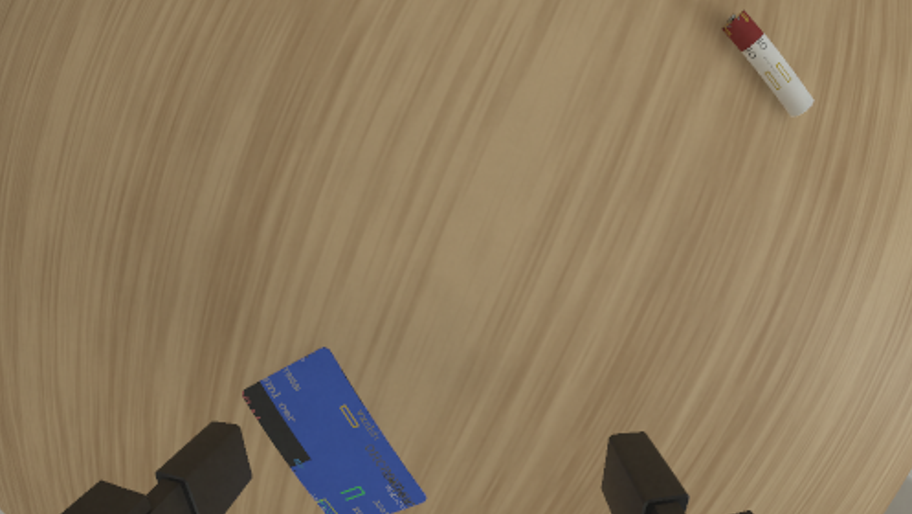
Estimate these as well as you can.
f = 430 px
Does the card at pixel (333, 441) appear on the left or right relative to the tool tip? left
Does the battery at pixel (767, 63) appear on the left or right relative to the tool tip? right
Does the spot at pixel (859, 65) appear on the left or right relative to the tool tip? right
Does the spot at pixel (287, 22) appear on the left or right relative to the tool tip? left
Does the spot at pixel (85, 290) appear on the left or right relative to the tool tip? left
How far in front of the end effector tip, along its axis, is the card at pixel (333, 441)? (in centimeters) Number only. 6.9
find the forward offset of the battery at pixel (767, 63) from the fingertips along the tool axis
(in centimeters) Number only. 5.6
